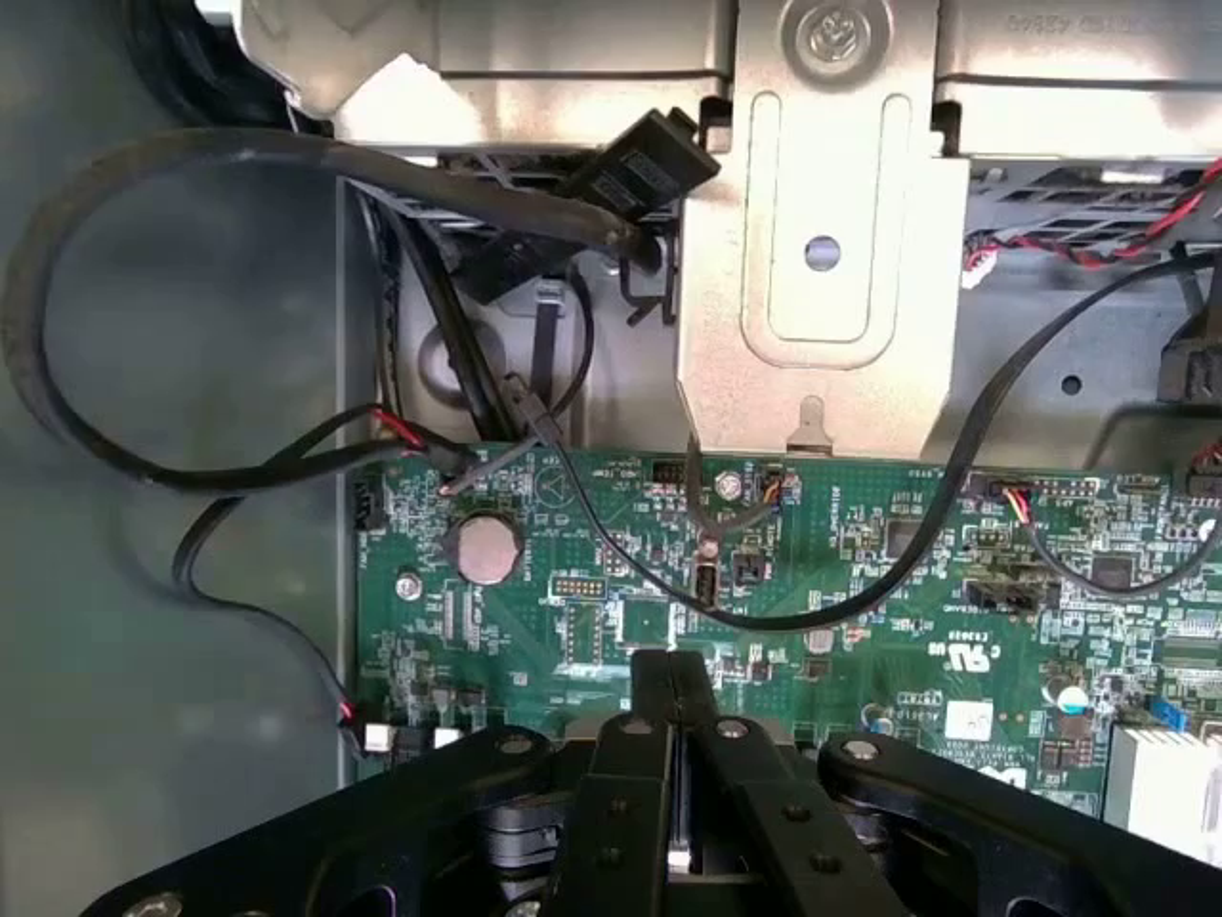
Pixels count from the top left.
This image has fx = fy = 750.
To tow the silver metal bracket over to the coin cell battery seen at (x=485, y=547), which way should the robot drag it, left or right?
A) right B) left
B
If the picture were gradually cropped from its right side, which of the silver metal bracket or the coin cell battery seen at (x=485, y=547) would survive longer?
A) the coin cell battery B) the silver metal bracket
A
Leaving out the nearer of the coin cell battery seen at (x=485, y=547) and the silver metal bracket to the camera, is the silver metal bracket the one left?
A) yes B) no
B
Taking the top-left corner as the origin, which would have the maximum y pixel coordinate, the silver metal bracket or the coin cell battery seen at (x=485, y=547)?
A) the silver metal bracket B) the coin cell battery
B
